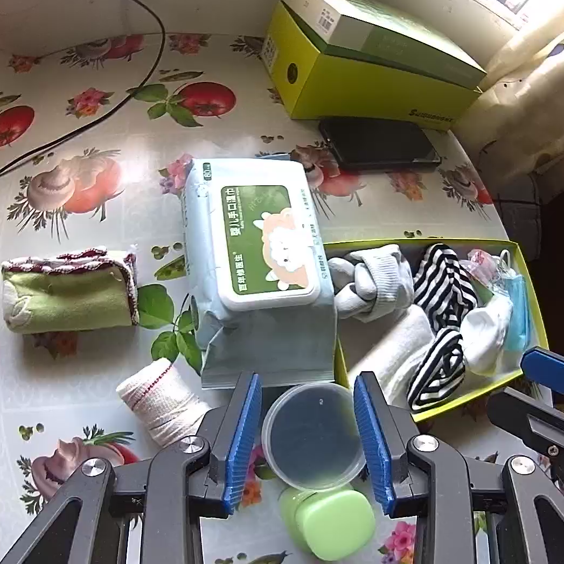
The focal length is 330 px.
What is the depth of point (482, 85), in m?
0.405
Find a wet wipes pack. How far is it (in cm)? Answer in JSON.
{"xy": [257, 264], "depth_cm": 20.1}
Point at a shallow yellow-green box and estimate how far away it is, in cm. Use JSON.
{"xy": [317, 84], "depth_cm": 29.9}
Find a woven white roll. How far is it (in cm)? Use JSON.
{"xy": [155, 393], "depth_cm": 18.0}
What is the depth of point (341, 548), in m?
0.166
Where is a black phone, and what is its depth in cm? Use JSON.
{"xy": [361, 143], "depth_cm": 35.2}
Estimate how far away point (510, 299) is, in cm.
32.6
